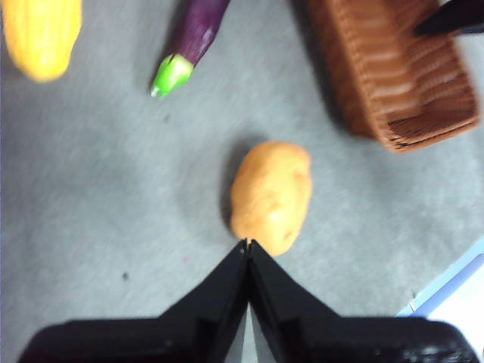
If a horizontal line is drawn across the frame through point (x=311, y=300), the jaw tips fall above it.
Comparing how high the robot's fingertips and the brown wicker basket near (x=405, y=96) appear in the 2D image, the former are lower.
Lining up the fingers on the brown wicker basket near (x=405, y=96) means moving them 199 mm to the right and 20 mm up.
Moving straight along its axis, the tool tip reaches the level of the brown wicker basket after 332 mm.
